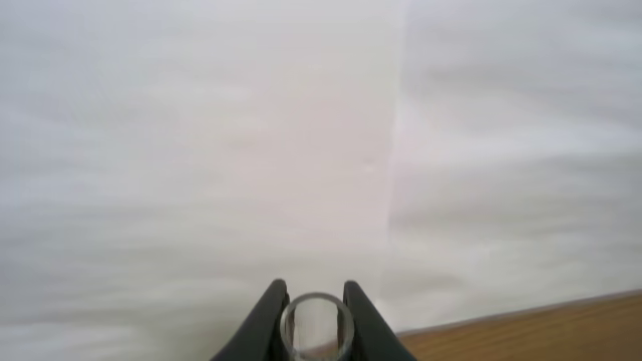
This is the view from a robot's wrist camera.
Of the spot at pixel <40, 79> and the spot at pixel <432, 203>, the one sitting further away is the spot at pixel <432, 203>.
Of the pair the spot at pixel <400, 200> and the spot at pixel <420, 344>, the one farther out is the spot at pixel <420, 344>.
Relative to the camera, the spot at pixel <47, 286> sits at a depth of 293 millimetres.
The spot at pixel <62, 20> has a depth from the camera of 206 millimetres.
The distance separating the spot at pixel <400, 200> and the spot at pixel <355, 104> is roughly 110 millimetres.
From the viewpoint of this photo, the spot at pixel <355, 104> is 268 millimetres away.
